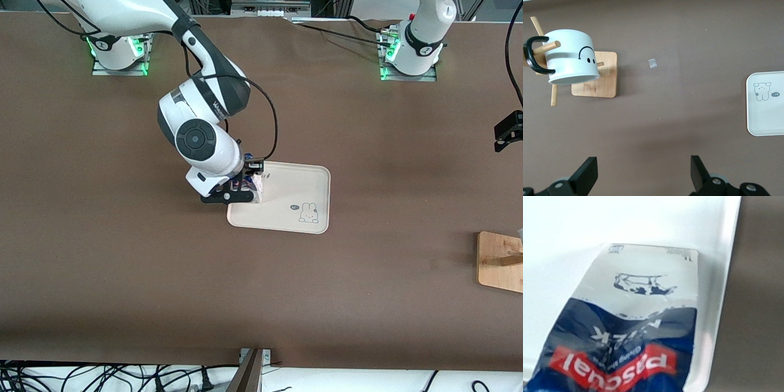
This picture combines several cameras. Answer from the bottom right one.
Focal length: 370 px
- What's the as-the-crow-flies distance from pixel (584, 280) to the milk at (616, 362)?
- about 7.8 centimetres
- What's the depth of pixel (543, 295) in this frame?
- about 32.0 centimetres
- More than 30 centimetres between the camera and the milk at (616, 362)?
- no
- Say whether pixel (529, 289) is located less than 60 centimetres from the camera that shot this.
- yes
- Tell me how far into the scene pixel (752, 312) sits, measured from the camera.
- about 30.7 centimetres
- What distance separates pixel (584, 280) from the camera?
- about 20.4 centimetres
